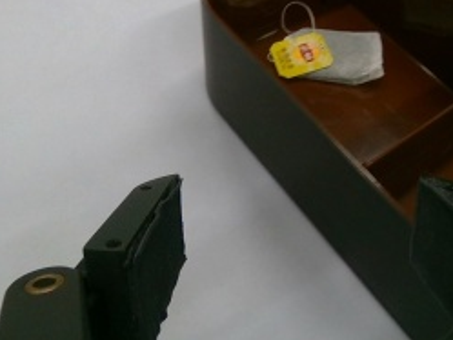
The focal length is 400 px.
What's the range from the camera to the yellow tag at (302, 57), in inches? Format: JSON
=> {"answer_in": 8.9}
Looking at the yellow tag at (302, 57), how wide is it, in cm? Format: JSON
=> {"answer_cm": 3.2}
